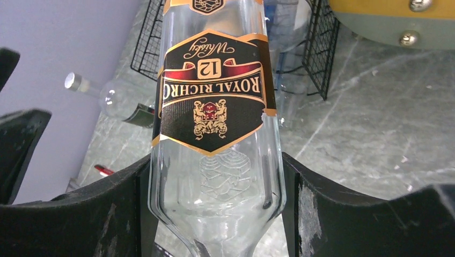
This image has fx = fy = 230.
[request] How about the label seen at 215,96, does it exceed 0.1 m across?
[a] Yes
[b] No
[reply] [b]
[request] When you look at this photo, can you tell me which of the two, the label seen at 215,96 or the bottle seen at 125,101, is positioned farther away from the camera that took it?
[a] the bottle
[b] the label
[reply] [a]
